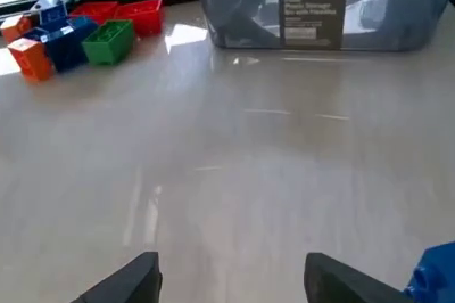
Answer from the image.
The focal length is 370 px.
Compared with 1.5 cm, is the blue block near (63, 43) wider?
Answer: Yes.
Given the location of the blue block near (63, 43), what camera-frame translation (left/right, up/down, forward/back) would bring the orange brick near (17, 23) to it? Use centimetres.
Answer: 6.7 cm right, 4.5 cm down and 4.9 cm back.
